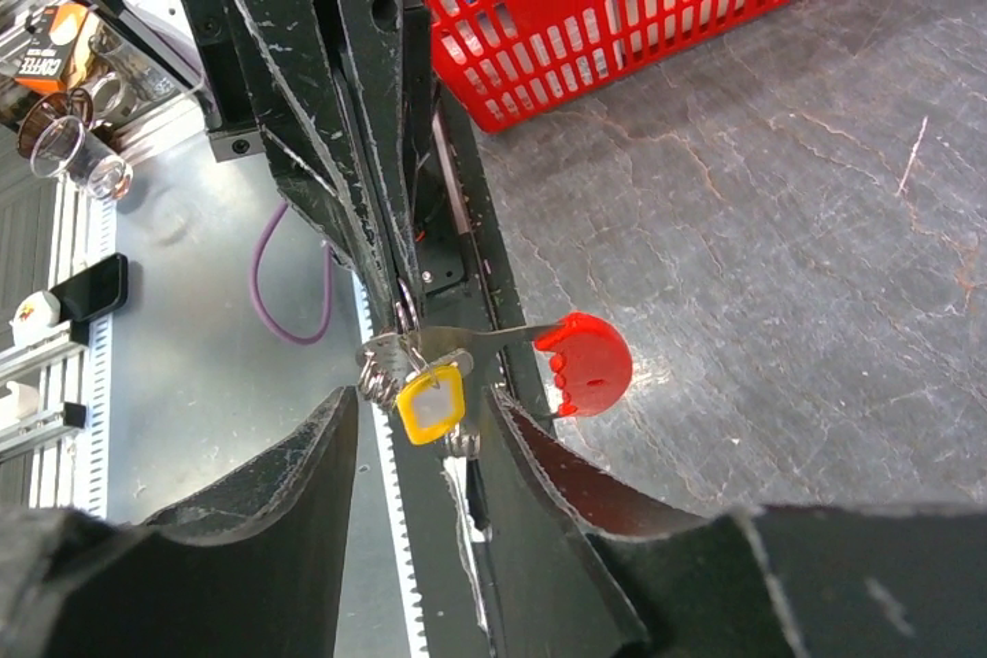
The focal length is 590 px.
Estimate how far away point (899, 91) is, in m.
0.452
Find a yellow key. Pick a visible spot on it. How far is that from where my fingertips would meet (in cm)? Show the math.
Where the fingertips would meet: at (417, 400), depth: about 14.9 cm
Yellow key: at (429, 400), depth: about 17.4 cm
Ahead = object depth - fingertip depth = 17.4 - 14.9 = 2.5 cm
Right of the fingertips: about 0.3 cm
Down from the fingertips: about 0.3 cm
Total distance = sqrt(ahead^2 + right^2 + down^2) = sqrt(2.5^2 + 0.3^2 + 0.3^2) = 2.5 cm
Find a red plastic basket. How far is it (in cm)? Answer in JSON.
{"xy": [527, 54], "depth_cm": 49.1}
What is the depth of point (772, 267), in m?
0.450
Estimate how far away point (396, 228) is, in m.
0.159
